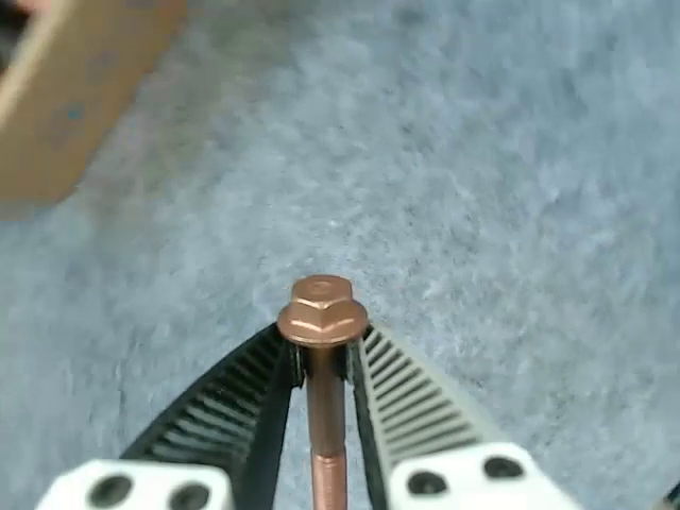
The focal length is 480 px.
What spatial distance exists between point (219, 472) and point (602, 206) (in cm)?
14.3

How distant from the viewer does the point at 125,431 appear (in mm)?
225

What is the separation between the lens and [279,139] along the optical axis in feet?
0.567

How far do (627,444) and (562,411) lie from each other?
0.026m

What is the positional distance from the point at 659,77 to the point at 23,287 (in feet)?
0.843

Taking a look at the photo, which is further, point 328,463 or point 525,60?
point 525,60

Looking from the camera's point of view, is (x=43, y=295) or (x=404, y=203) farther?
(x=43, y=295)

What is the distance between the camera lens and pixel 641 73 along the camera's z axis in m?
0.145

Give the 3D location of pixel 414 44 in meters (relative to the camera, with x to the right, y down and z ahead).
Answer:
(0.024, -0.068, 0.155)

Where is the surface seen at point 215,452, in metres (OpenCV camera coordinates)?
(-0.022, 0.034, 0.083)

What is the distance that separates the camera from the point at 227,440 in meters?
0.086

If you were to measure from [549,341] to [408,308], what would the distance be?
0.051 m

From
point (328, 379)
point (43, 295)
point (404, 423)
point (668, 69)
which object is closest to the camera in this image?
point (404, 423)

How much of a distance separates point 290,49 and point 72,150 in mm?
85

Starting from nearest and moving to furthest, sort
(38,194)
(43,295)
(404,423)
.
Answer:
(404,423) → (38,194) → (43,295)

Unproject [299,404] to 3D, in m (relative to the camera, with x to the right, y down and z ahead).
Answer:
(-0.017, 0.062, 0.201)

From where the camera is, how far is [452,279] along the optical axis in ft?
0.573

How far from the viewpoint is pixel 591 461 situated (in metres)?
0.182

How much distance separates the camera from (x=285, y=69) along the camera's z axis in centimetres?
16.5

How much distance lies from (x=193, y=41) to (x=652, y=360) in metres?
0.195

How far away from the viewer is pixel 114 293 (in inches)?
8.11

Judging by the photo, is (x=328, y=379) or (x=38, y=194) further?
(x=38, y=194)

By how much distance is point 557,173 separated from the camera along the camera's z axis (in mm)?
158
